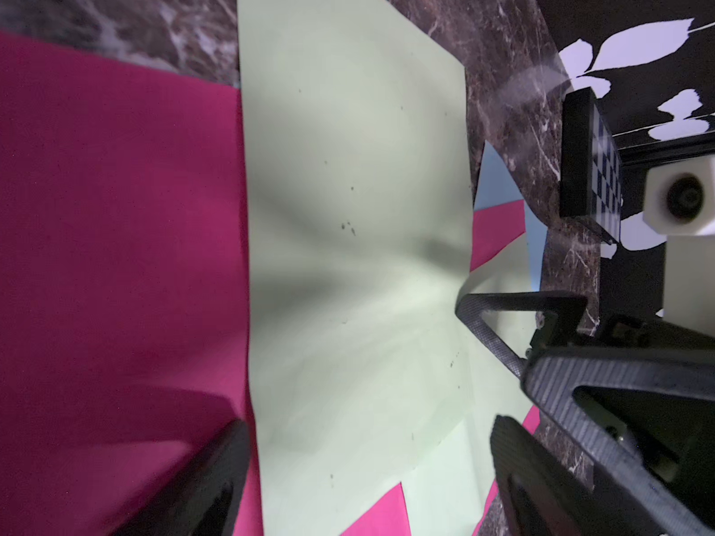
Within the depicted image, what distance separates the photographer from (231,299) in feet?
0.312

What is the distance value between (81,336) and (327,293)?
0.071m

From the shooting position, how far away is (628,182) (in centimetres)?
60.5

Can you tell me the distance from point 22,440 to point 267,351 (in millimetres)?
56

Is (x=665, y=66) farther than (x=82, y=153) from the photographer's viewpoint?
Yes

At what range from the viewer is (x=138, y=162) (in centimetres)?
7.8

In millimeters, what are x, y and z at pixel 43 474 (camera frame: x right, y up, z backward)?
(-69, -42, -69)

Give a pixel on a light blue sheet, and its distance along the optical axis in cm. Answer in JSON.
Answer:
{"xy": [497, 186], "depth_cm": 23.0}

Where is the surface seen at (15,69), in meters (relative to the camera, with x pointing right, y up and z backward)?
(-0.072, 0.039, -0.064)

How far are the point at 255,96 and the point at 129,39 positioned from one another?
33mm

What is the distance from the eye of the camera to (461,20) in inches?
7.41

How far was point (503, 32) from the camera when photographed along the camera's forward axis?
0.234 meters

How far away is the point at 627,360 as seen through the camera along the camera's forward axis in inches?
3.49

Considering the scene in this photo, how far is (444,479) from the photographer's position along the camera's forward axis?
0.183 metres

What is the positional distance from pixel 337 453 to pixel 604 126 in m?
0.506

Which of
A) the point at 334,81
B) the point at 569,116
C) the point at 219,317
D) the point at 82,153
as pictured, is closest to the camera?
the point at 82,153

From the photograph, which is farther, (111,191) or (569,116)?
(569,116)

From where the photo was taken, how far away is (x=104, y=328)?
0.075 metres
